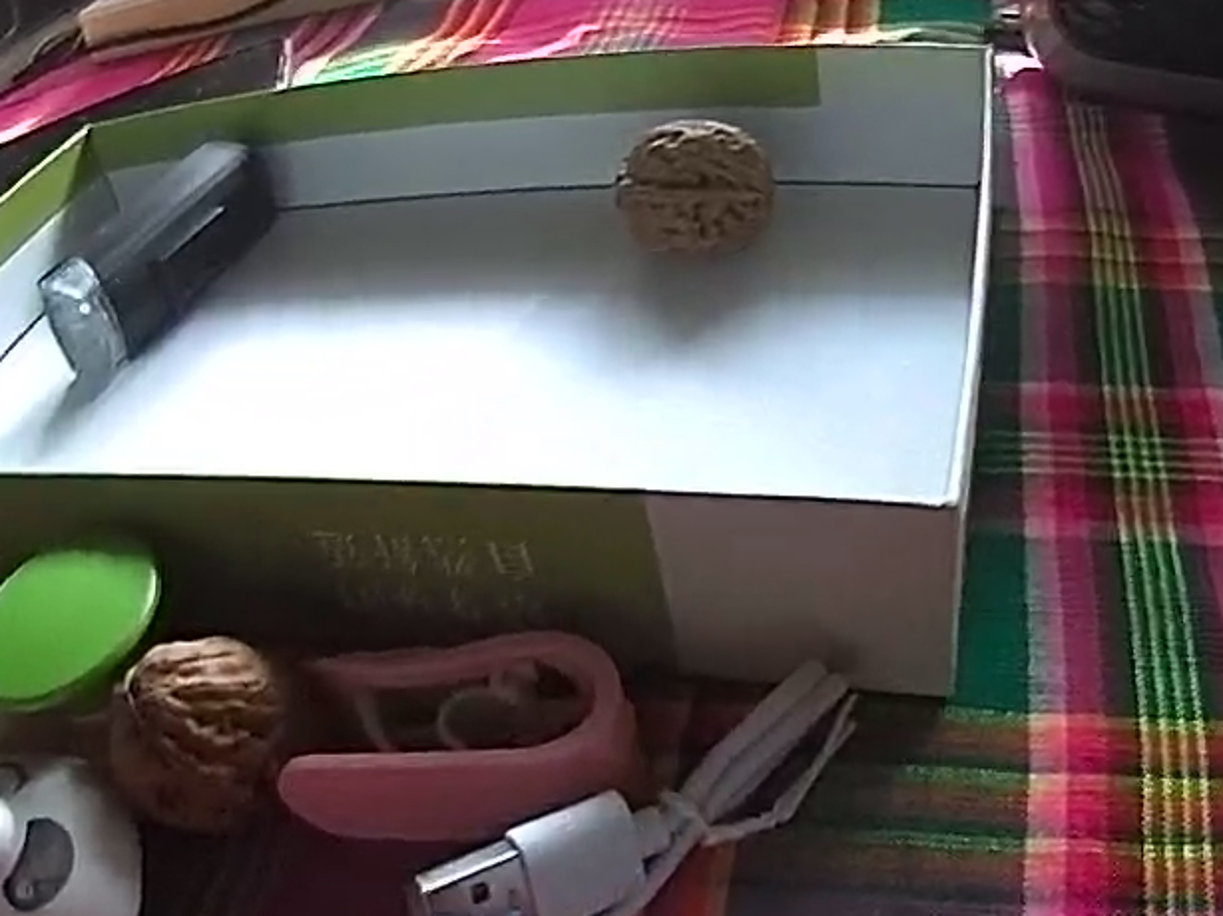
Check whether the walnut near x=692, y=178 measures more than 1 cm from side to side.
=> Yes.
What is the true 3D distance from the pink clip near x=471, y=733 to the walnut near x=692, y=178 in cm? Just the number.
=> 12.8
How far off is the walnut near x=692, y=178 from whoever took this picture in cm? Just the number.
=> 22.7
